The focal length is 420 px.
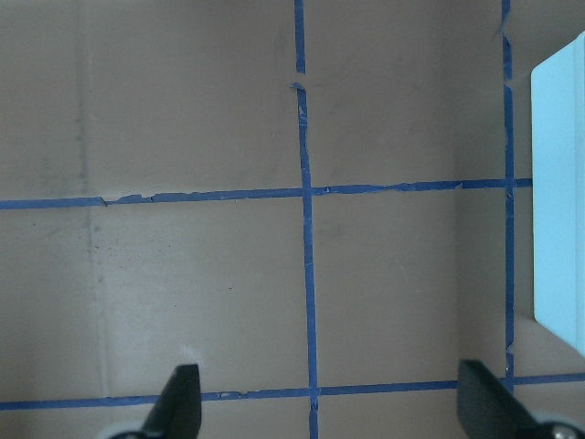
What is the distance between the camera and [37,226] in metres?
0.49

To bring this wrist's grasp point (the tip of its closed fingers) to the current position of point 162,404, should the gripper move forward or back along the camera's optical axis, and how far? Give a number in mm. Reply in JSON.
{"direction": "back", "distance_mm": 41}

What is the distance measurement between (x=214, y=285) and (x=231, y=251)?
46 mm

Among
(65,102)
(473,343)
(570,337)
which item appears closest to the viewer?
(570,337)

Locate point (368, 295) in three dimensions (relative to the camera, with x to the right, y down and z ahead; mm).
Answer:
(84, 94, 502)

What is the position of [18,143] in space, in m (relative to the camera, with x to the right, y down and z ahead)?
(-0.319, -0.084, 0.480)

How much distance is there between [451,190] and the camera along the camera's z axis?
1.620 feet

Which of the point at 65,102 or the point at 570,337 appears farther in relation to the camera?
the point at 65,102

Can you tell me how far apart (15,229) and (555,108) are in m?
0.62

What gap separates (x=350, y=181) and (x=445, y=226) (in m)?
0.12

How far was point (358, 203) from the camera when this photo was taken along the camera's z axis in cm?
49.3

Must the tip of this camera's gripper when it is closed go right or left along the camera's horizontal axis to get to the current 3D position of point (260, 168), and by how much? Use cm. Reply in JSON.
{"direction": "left", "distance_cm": 5.5}

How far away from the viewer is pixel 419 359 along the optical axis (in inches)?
20.03

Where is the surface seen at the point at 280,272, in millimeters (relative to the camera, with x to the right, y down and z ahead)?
(-21, 65, 497)

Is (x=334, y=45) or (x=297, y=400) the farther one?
(x=297, y=400)

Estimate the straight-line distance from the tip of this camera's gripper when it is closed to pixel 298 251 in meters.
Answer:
0.34

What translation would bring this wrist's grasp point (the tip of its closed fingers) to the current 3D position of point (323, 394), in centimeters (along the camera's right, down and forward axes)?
(1.9, 15.5, 35.0)

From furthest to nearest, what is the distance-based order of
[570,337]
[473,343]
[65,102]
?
1. [473,343]
2. [65,102]
3. [570,337]

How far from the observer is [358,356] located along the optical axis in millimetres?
507

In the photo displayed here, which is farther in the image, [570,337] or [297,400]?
[297,400]

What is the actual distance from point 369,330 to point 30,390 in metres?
0.41

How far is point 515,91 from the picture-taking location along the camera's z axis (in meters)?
0.49

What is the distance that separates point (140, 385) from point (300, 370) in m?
0.19

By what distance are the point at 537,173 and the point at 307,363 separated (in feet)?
1.15

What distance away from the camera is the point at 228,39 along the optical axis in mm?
476

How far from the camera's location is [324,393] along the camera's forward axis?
510 mm

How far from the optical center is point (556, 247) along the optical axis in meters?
0.46
